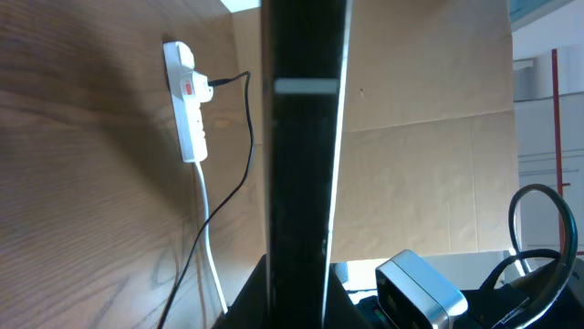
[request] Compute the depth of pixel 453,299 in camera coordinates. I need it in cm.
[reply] 13.9 centimeters
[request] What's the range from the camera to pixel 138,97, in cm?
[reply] 41.3 centimeters
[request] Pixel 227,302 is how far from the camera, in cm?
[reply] 65.0 centimeters
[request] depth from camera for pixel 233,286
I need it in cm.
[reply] 68.8 centimeters
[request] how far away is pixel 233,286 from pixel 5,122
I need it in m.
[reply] 0.557 meters
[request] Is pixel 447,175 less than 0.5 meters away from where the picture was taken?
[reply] nope
